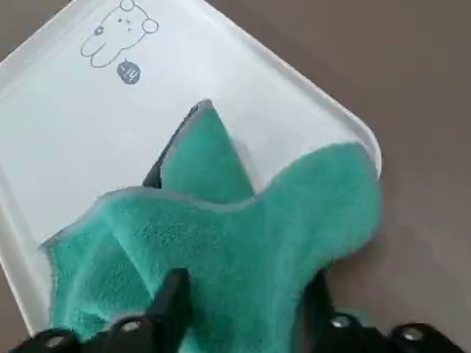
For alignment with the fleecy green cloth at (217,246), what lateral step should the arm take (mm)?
Left by 12mm.

